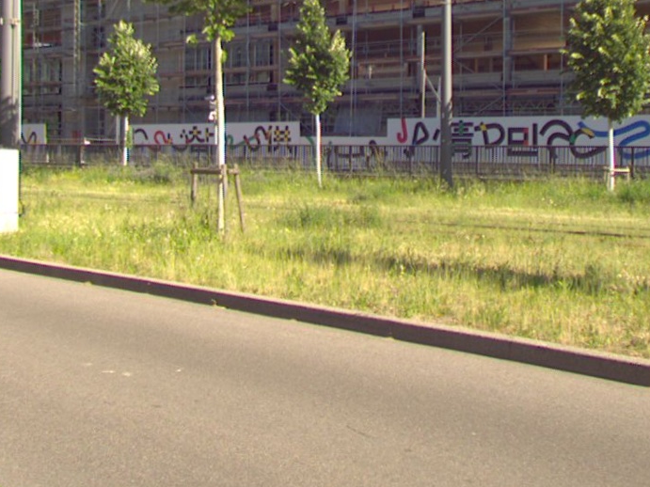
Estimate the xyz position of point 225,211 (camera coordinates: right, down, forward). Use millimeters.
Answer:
(-1345, -433, 12593)

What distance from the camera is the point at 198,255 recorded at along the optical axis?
10.8 metres

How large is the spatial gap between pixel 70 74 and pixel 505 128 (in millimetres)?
41036

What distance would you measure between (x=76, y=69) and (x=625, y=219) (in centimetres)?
5831

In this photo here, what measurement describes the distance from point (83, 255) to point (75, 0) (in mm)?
57542

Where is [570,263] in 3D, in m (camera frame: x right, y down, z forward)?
(2.95, 0.22, 11.49)

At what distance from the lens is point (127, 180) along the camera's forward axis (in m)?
35.6

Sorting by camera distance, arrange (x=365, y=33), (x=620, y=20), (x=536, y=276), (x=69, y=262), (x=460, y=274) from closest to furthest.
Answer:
(x=460, y=274), (x=536, y=276), (x=69, y=262), (x=620, y=20), (x=365, y=33)

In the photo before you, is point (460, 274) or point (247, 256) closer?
point (460, 274)

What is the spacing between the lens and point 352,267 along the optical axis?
32.7ft

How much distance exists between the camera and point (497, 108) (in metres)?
48.8

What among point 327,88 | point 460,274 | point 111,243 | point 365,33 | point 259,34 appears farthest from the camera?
point 259,34

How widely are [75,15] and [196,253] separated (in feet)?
209

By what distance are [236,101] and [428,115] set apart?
14.4 meters

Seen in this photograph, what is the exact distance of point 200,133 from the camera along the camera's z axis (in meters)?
57.7

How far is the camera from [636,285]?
9099mm

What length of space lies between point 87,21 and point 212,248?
60.3m

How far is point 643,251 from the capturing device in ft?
45.6

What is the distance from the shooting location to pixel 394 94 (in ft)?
174

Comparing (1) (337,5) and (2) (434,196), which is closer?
(2) (434,196)

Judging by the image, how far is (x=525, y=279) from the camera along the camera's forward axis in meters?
9.86

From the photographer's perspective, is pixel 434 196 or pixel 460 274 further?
pixel 434 196

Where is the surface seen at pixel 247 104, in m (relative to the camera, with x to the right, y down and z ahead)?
(-4.80, -8.37, 57.44)
